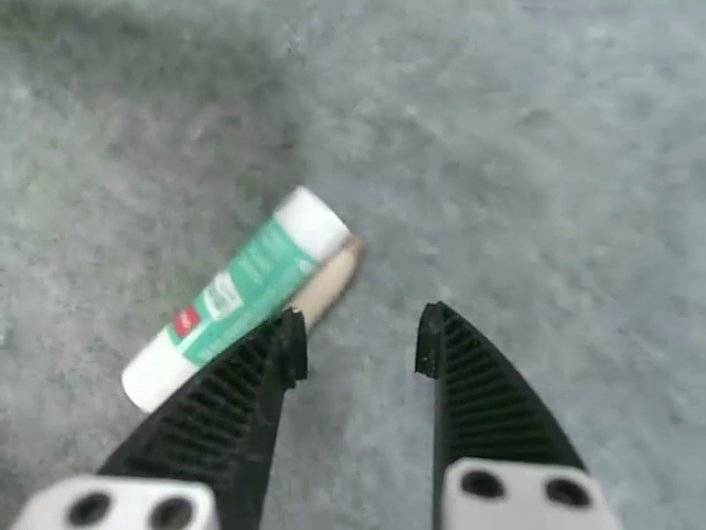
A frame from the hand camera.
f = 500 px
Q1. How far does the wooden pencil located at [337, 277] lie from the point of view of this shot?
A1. 14.5 cm

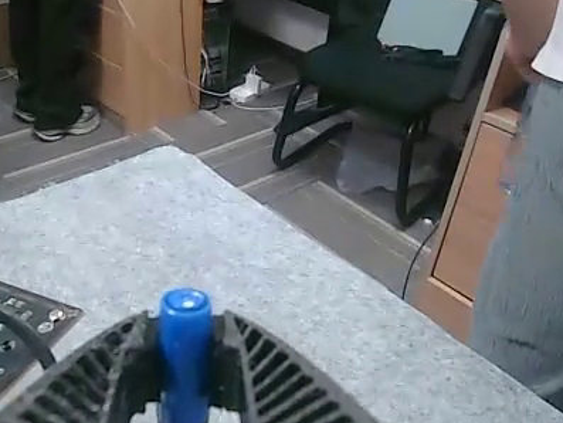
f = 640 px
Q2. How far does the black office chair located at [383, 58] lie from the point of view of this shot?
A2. 164.8 cm

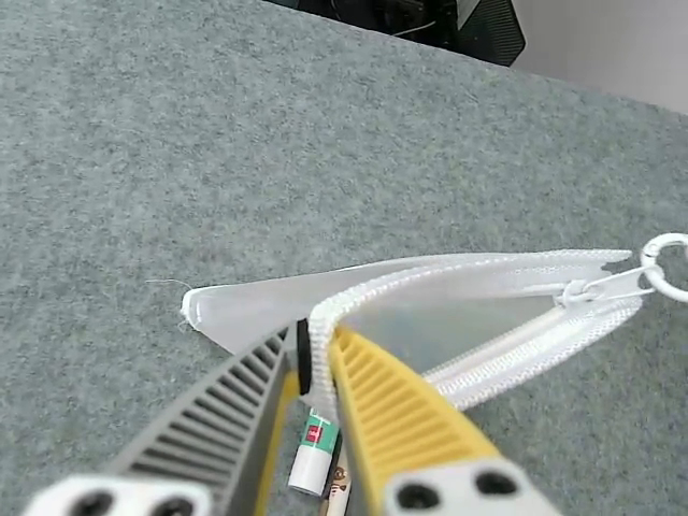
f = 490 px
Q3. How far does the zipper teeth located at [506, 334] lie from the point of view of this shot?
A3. 16.8 cm

